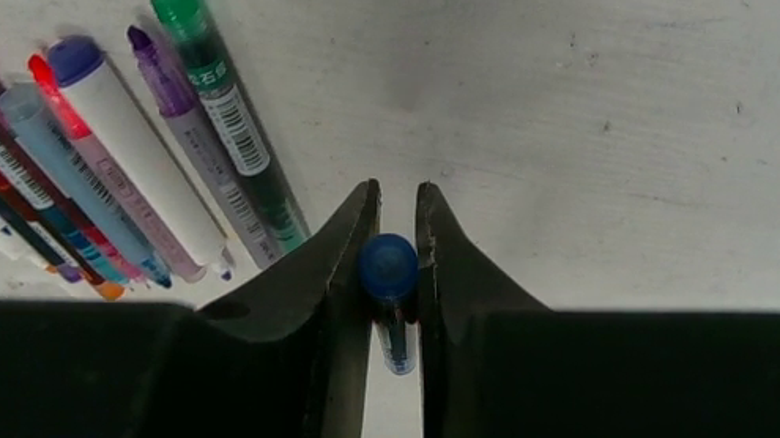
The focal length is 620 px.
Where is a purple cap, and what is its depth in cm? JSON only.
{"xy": [74, 57], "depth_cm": 15.6}
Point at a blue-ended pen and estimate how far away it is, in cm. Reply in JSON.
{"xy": [37, 128], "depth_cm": 17.8}
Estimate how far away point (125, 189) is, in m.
0.193
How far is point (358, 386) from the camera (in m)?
0.106
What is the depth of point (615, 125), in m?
0.154
